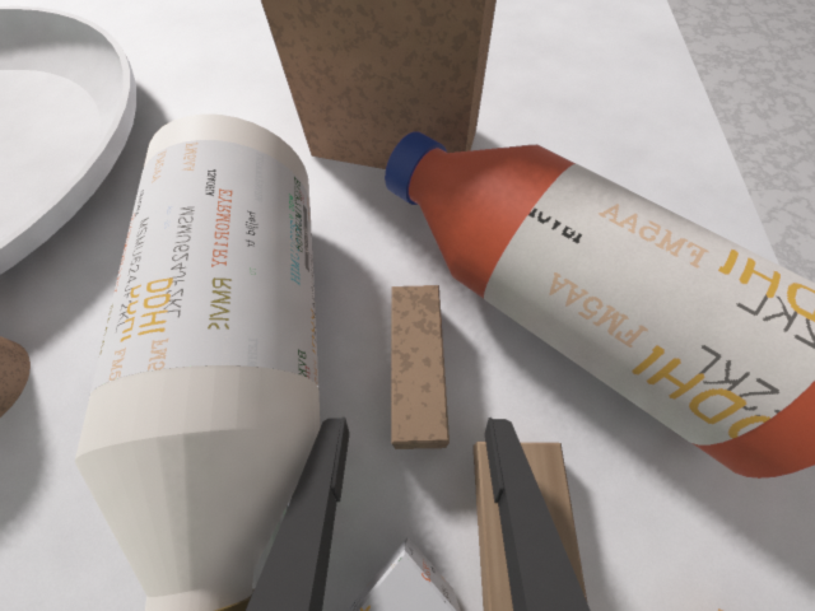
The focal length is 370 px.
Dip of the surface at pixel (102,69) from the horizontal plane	27 deg
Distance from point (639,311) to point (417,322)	7.7 centimeters
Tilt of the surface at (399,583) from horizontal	0 deg
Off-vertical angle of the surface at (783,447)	27 deg
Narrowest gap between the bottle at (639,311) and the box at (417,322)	0.7 centimeters
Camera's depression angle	63 deg
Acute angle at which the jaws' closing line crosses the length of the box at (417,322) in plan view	89 deg
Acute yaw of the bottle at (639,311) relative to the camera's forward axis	45 deg
